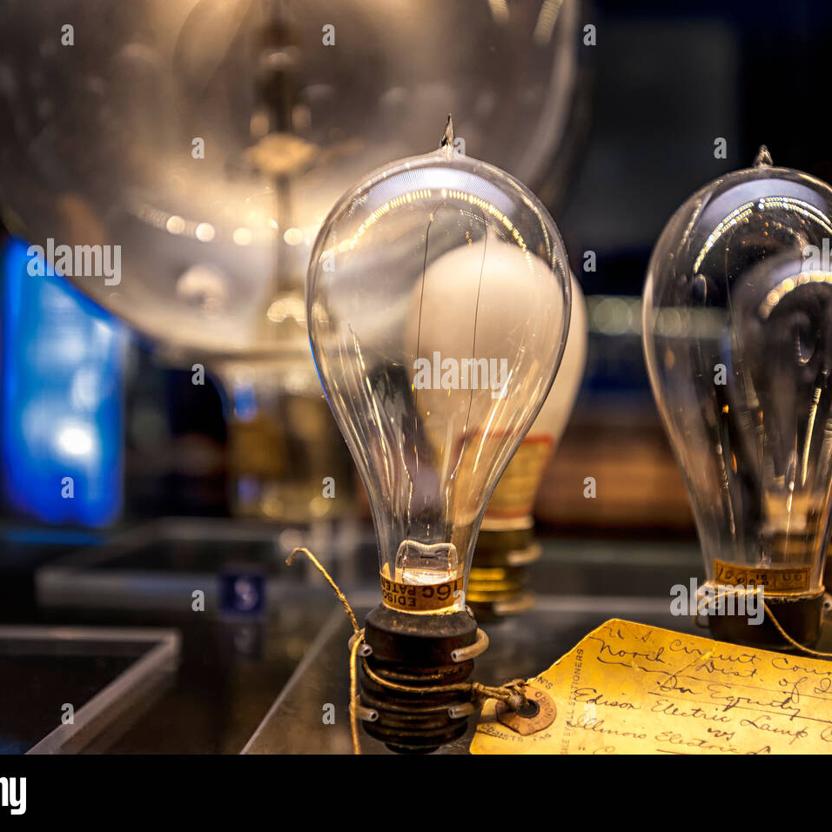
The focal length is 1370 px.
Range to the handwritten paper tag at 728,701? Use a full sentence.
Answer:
Relative to the camera, the handwritten paper tag at 728,701 sits at a depth of 31.4cm.
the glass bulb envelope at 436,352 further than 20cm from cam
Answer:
yep
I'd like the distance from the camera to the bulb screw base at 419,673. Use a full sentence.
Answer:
Relative to the camera, the bulb screw base at 419,673 sits at a depth of 30.2cm.
